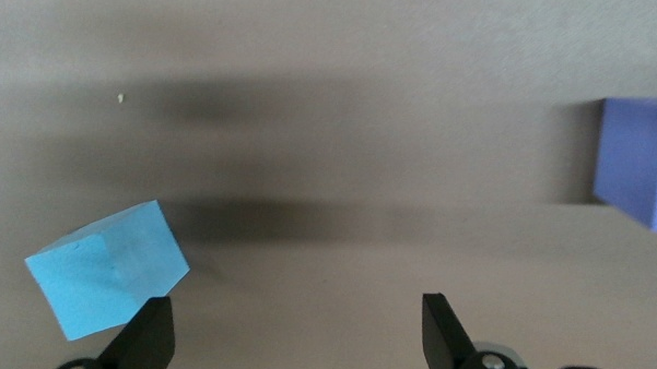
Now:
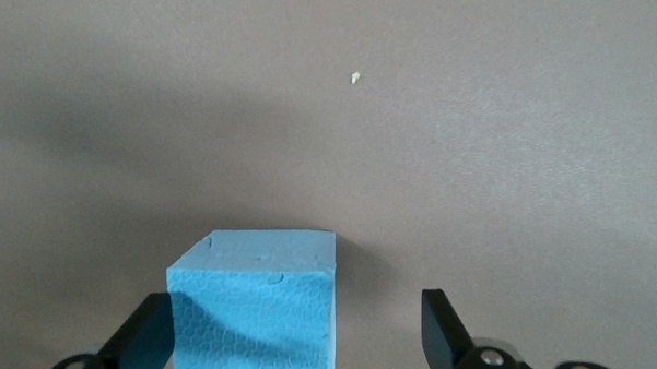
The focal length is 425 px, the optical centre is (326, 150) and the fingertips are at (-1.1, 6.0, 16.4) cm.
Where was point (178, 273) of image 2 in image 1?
[28, 258]
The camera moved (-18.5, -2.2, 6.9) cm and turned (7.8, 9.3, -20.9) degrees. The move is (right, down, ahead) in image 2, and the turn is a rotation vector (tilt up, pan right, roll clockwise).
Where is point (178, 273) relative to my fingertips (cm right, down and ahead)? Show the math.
Match in image 1: (28, 258)
Lens distortion: small
Corrected for the turn = (28, 258) rotated by (-7.8, -9.3, 20.9) degrees = (-135, 191)
Parallax in x = -135 - 178 = -313 px
Pixels from centre = -135 - 326 = -461 px
Depth = (focal length * move right - pixels from centre * move ahead) / parallax = (425 * (-18.5) - (-461) * 6.9) / (-313) = (-7862.5 - (-3180.9)) / (-313) = -4681.6 / (-313) = 15.0 cm
Right of the camera = (x - centre x) * depth / focal length = (178 - 326) * 15.0 / 425 = -5.2 cm
Down from the camera = (y - centre y) * depth / focal length = (273 - 150) * 15.0 / 425 = 4.3 cm
From the fingertips = (right, down, depth) - fingertips = (-5.2, 4.3, 15.0) - (-1.1, 6.0, 16.4) = (-4.1, -1.7, -1.4) cm
Would closing now pinch that exact spot? maybe
